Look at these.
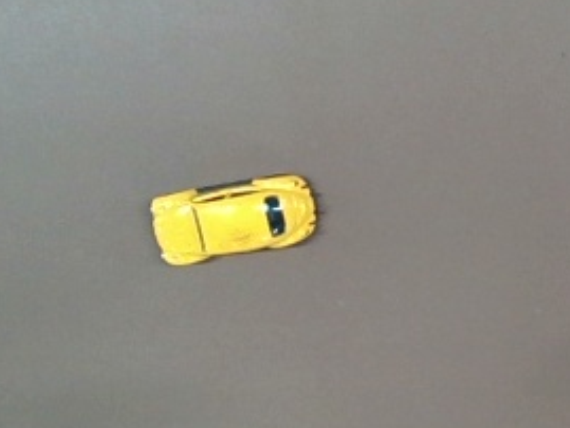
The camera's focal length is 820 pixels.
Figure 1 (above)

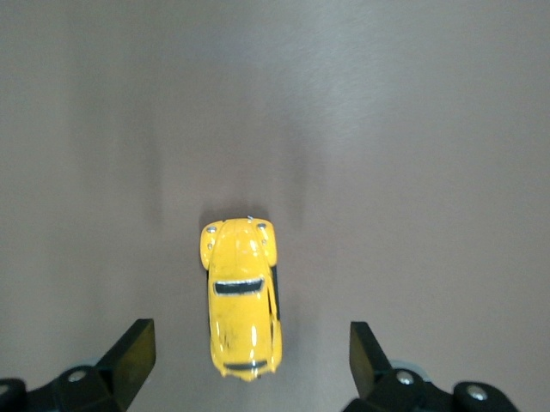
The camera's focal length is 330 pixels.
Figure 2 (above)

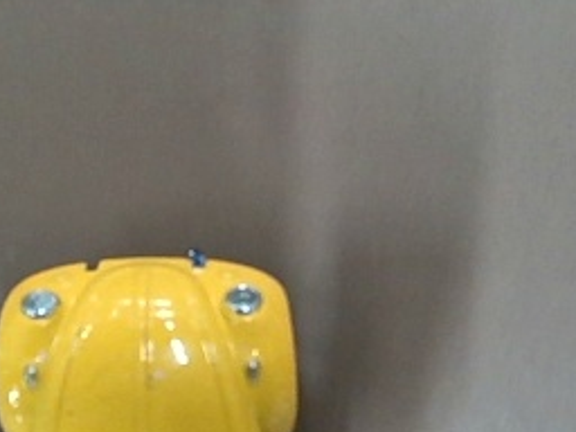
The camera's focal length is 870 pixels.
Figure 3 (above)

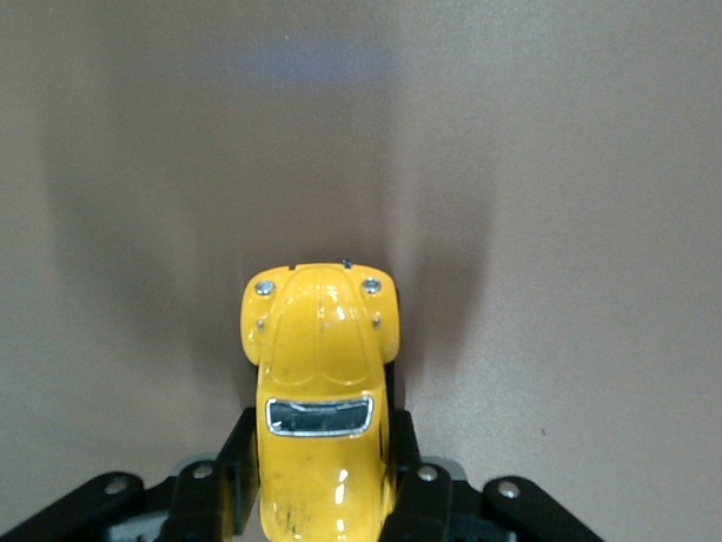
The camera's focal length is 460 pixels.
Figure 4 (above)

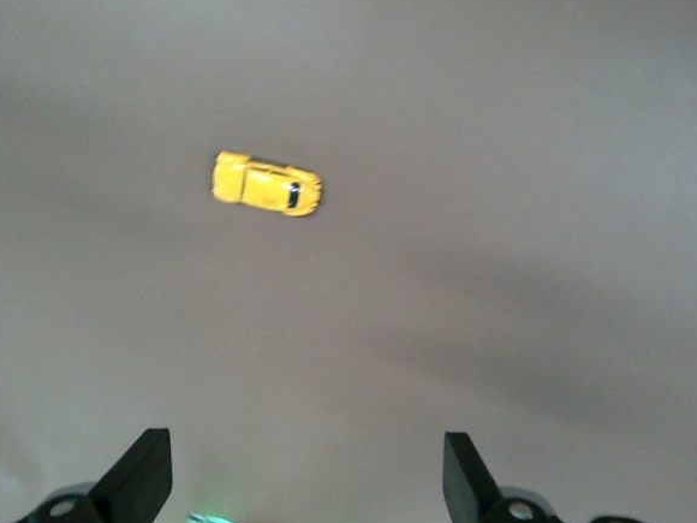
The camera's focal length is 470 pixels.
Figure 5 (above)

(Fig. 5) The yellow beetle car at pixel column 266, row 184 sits 436mm from the camera.
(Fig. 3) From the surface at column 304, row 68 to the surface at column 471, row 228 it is 37mm.
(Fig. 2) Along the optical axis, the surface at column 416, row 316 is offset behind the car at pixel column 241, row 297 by 39mm.
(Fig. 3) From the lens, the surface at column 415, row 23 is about 138mm away.
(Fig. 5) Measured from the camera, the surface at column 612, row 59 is 413mm away.
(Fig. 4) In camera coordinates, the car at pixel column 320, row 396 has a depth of 124mm.
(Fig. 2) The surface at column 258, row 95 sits 212mm from the camera.
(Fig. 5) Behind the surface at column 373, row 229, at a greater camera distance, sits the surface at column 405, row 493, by 94mm.
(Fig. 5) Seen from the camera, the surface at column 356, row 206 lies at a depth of 470mm.
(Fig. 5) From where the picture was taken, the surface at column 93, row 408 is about 571mm away.
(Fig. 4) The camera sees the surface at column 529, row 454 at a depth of 155mm.
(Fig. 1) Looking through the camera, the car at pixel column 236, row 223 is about 529mm away.
